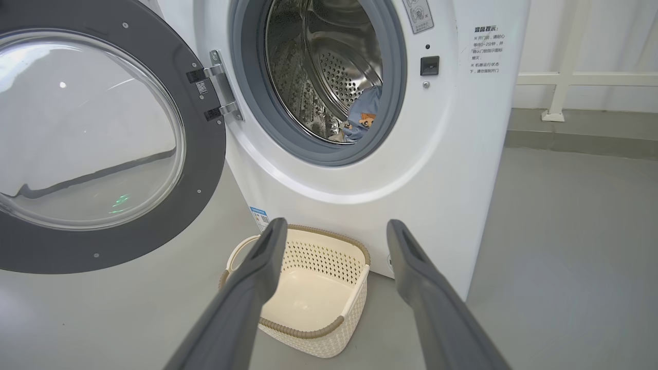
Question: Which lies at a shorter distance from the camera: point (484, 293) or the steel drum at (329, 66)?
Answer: Point (484, 293).

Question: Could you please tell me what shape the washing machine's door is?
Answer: The washing machine's door is round.

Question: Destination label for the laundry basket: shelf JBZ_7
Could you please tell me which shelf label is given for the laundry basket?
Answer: Shelf JBZ_7

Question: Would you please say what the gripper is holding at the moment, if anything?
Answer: Nothing

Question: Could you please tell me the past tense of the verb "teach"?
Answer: Taught

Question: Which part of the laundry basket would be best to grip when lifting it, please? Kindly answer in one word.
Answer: Handle

